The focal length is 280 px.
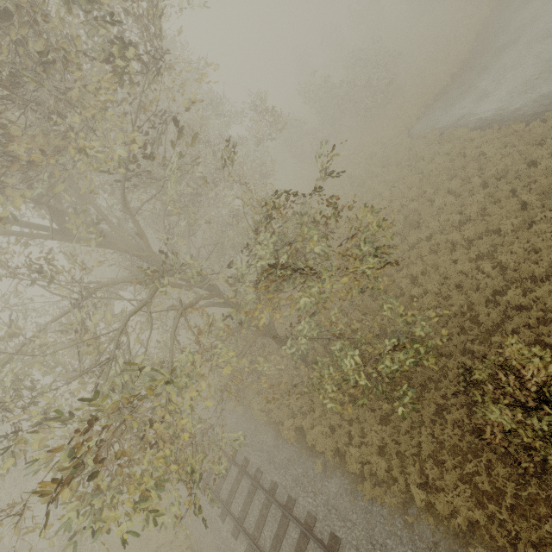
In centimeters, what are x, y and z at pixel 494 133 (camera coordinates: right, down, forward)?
(1173, -766, 1480)

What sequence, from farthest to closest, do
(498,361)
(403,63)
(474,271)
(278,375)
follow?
(403,63) > (278,375) > (474,271) > (498,361)

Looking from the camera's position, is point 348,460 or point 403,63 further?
point 403,63

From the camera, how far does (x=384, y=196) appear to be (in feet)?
58.0

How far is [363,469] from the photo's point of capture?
9938 millimetres

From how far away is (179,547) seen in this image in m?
13.4

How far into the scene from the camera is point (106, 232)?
9.70 meters

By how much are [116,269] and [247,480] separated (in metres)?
15.5

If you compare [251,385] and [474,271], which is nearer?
[474,271]

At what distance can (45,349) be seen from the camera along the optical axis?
6496 millimetres

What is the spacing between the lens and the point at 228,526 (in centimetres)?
1162

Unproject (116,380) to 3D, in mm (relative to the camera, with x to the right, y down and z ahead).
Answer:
(-3390, 2232, 5879)

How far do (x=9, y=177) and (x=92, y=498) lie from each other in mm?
6951

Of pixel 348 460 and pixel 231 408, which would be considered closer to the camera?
pixel 348 460

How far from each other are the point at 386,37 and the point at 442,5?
6.51 m

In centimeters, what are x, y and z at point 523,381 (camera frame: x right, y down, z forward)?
(569, 243, 634)

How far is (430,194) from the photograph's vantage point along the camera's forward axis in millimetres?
15156

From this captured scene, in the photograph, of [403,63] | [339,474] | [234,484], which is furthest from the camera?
[403,63]

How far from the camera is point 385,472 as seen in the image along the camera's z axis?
9.58 meters

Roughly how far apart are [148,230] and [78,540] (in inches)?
680

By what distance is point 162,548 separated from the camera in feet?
45.1

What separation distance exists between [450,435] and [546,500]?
2.35m

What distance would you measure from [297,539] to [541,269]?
491 inches
